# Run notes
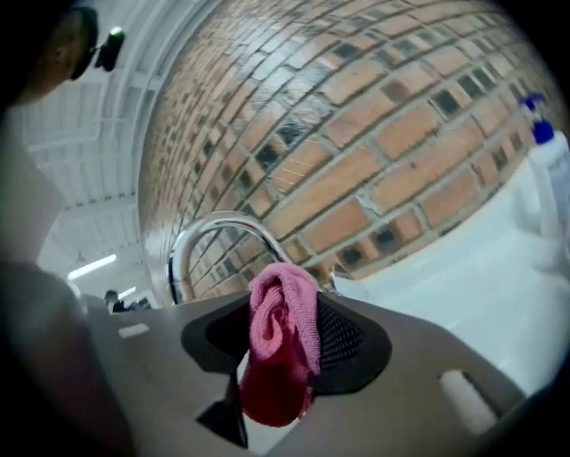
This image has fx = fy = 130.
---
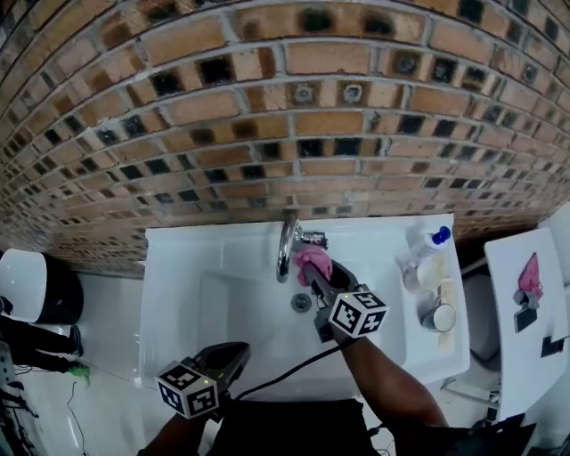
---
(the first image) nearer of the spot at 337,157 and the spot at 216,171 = The spot at 337,157.
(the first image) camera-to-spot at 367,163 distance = 6.7 inches.
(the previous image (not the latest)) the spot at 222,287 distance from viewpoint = 17.8 inches.
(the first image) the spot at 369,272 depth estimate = 8.2 inches.
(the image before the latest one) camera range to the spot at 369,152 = 6.5 inches.
